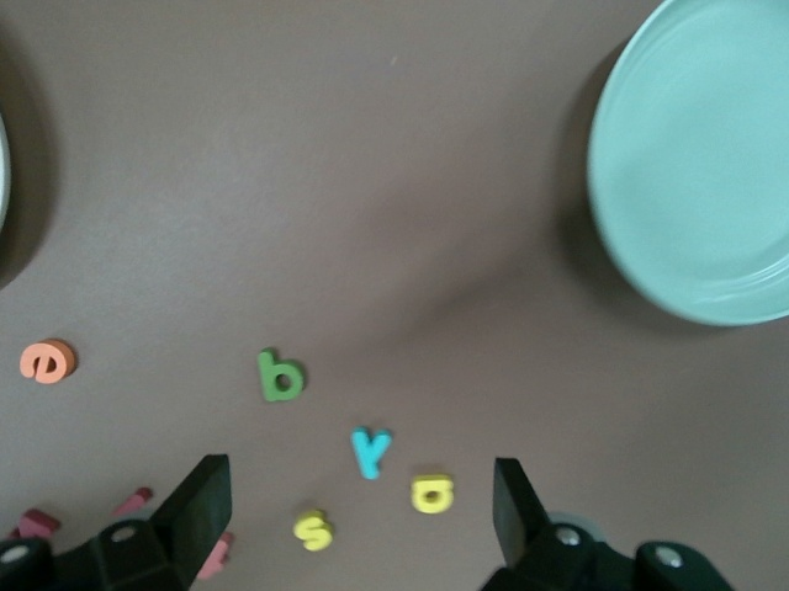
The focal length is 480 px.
(1) What's the sideways correction so the jaws line up with the blue plate at [688, 144] (cm)? No need to be exact. Answer in JSON. Use signs: + is right.
Solution: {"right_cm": 18}
(2) How far forward of the tool tip is the blue plate at [688, 144], along the tool axis (cm)? No need to be exact. Answer in JSON.
Solution: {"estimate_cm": 13}
(3) In the wrist camera image, does the gripper need to move up or down to point straight at the blue plate at [688, 144]? Answer in JSON.
Solution: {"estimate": "up"}
